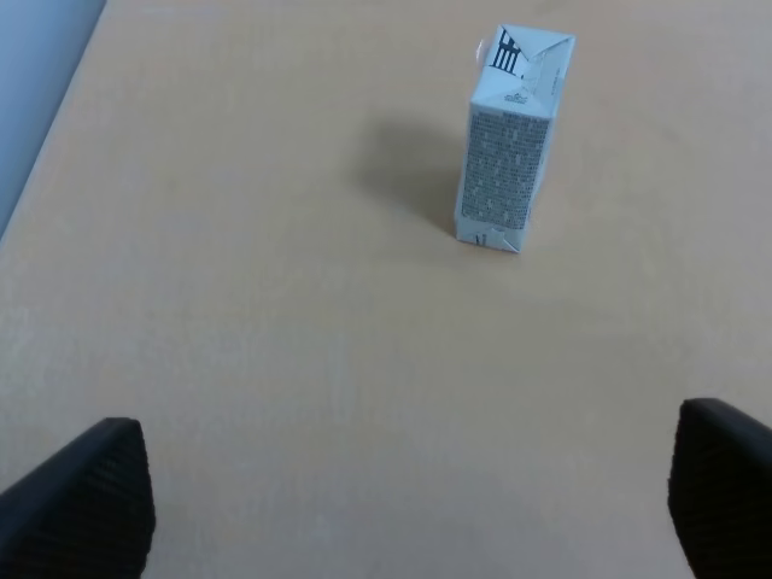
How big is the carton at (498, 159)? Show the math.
Physical span: about 12.3 cm
Edge pixels: (479, 245), (530, 28)
Span in pixels = sqrt((530 - 479)^2 + (245 - 28)^2) = 223 px
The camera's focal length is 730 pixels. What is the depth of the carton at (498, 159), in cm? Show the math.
Distance = focal length * physical span / span in pixels = 730 * 12.3 / 223 = 40.3 cm
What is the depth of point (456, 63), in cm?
52.5
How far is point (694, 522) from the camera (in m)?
0.113
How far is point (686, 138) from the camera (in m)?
0.481
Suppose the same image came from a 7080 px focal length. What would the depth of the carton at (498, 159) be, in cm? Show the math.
Distance = focal length * physical span / span in pixels = 7080 * 12.3 / 223 = 390.5 cm
